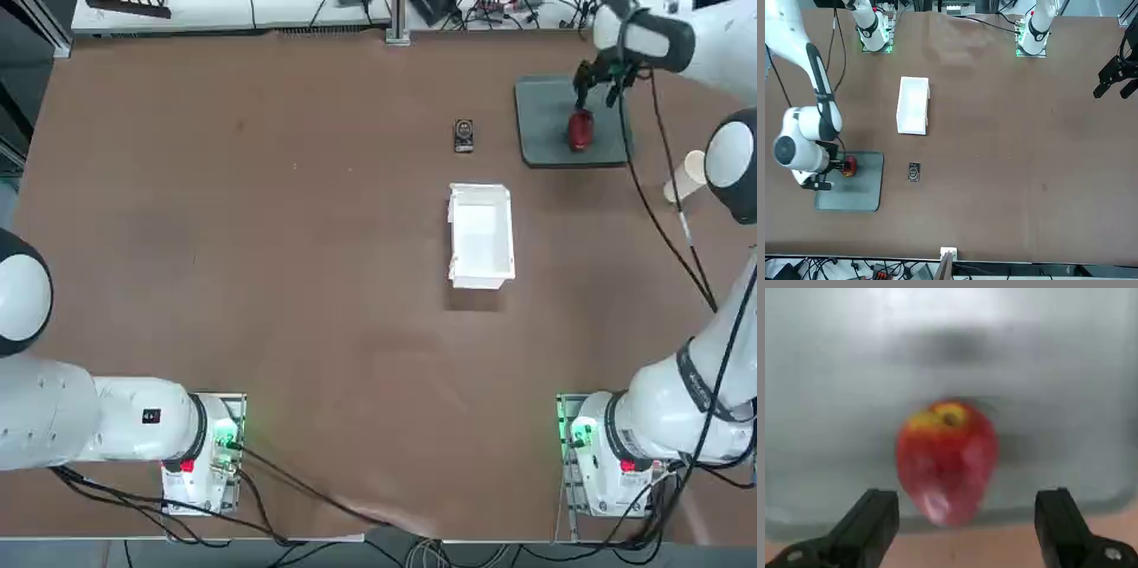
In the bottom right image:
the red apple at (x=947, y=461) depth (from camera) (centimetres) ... 21
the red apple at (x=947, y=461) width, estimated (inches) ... 3
